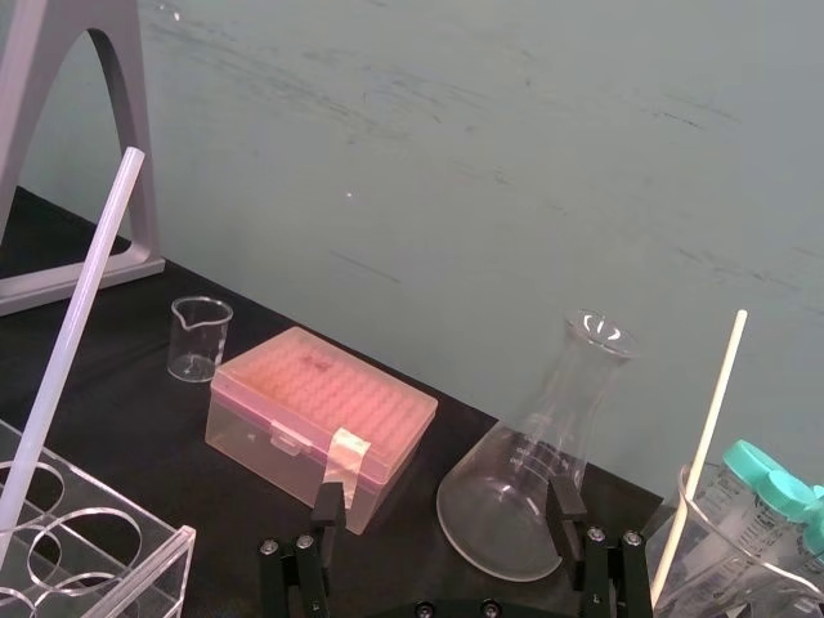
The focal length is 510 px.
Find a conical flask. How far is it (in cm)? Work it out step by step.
Location: (534, 483)
Edge pixels: (483, 572), (574, 314)
Apparent span = sqrt((574 - 483)**2 + (572 - 314)**2) = 274 px
Real span ~ 15.4 cm
Distance = focal length * real span / apparent span = 510 * 15.4 / 274 = 28.7 cm
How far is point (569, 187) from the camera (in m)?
0.601
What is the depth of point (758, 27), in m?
0.498
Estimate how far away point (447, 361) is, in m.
0.731
